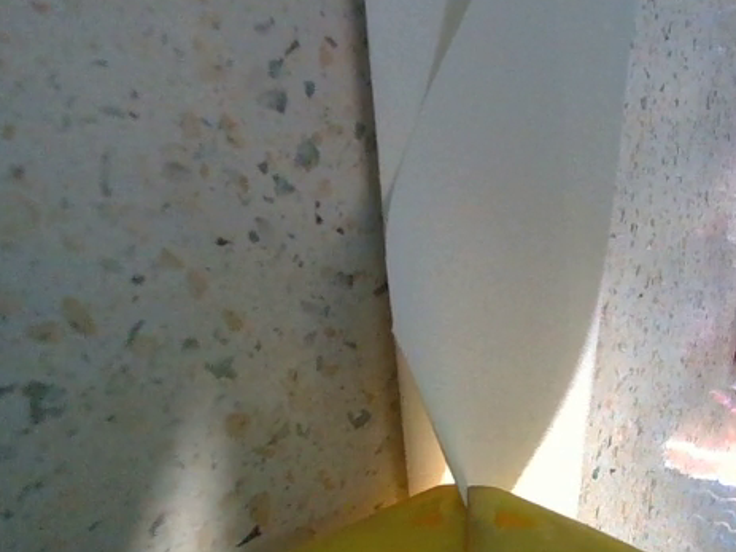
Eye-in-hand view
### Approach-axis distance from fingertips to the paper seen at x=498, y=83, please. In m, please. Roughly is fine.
Close to 0.03 m.

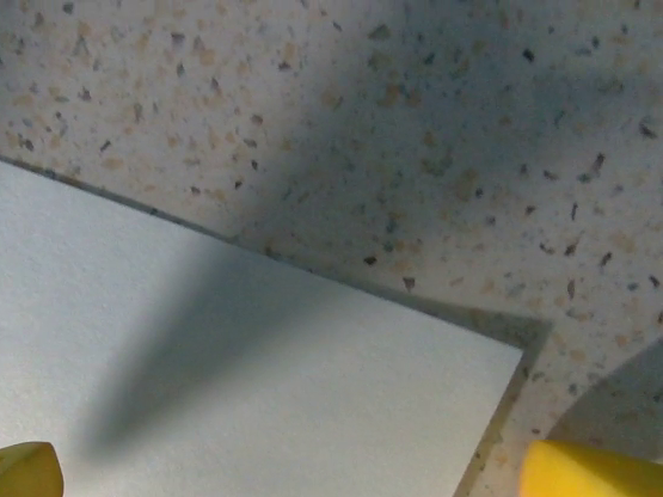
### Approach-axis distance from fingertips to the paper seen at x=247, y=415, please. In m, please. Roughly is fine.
Close to 0.01 m.

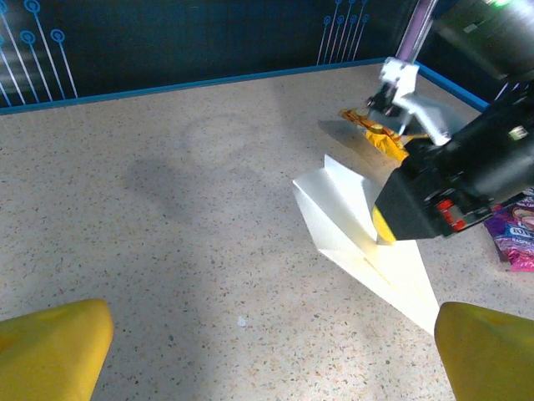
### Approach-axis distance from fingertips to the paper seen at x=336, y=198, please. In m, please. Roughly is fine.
Close to 0.21 m.

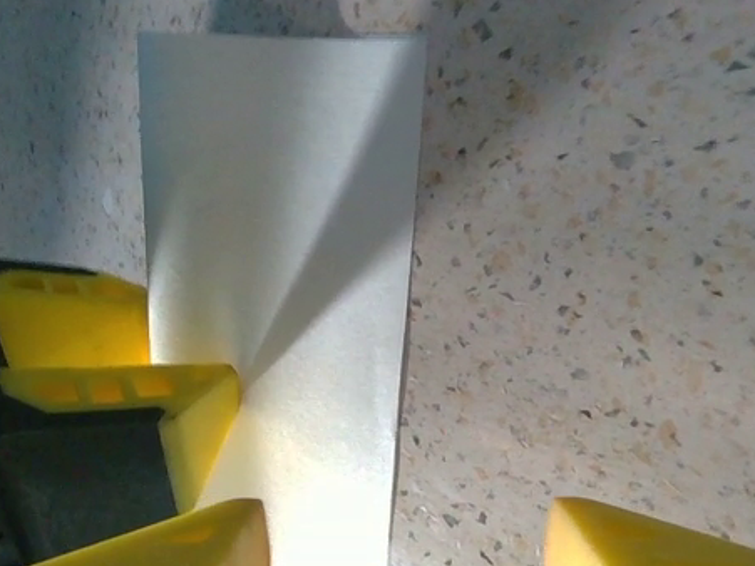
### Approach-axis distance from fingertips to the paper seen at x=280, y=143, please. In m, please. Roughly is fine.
Close to 0.11 m.

